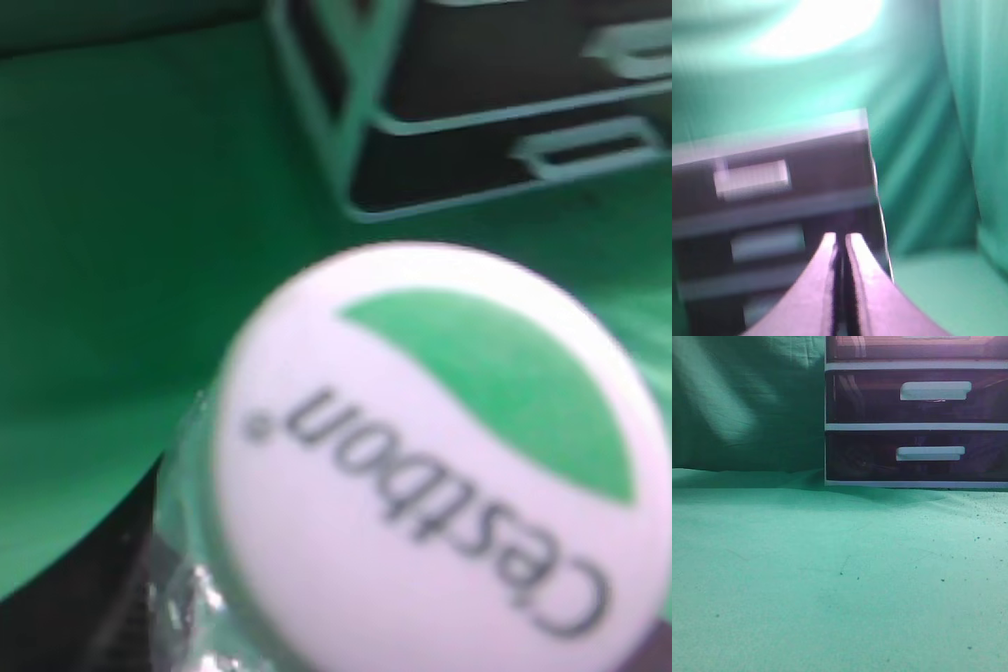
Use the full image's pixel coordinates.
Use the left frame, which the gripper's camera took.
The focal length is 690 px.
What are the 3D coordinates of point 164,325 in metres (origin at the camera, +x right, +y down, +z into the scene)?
(-0.113, -0.007, 0.448)

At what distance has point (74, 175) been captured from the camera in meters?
0.491

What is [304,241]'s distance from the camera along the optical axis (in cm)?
49.6

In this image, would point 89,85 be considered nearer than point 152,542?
No

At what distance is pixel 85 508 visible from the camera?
38.9 cm

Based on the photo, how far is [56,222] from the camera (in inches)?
18.53

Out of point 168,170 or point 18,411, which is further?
point 168,170

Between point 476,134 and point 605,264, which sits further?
point 605,264

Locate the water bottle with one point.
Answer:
(439,454)

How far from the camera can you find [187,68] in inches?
21.93

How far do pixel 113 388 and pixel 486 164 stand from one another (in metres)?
0.302

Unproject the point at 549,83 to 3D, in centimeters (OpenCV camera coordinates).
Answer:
(13.4, -15.9, 43.7)

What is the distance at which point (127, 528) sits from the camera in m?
0.088

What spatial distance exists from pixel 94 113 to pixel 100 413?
0.811ft

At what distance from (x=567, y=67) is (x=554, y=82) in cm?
1.1

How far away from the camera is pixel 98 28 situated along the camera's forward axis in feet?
1.779

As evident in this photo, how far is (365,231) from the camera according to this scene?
0.508 meters

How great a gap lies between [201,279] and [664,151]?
1.291 feet
